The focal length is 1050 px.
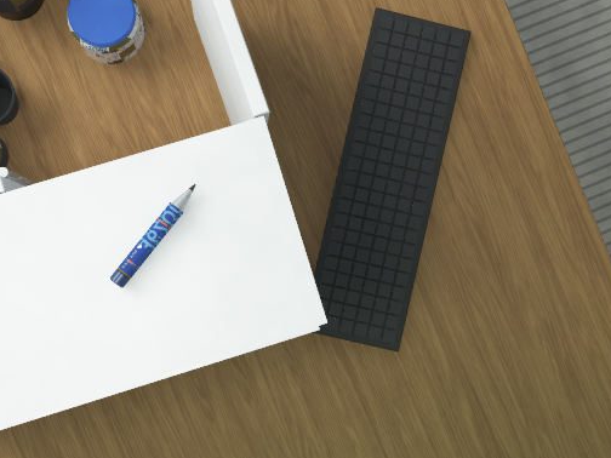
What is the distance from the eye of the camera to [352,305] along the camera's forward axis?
1.363 metres

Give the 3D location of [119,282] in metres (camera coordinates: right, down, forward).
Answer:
(-0.153, 0.044, 0.866)

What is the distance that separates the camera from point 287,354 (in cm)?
136.8

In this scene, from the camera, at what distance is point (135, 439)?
4.430 ft

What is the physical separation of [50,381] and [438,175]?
66.7cm

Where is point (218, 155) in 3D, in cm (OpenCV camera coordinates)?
(-7.3, -6.2, 89.0)

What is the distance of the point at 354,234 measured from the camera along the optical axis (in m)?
1.364

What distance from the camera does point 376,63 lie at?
137.7 cm

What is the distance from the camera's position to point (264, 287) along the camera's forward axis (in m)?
0.888

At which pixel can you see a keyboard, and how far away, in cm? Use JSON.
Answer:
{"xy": [388, 177], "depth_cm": 137.4}

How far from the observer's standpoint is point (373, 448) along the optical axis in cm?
136.9

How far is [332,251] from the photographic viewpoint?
136.1cm
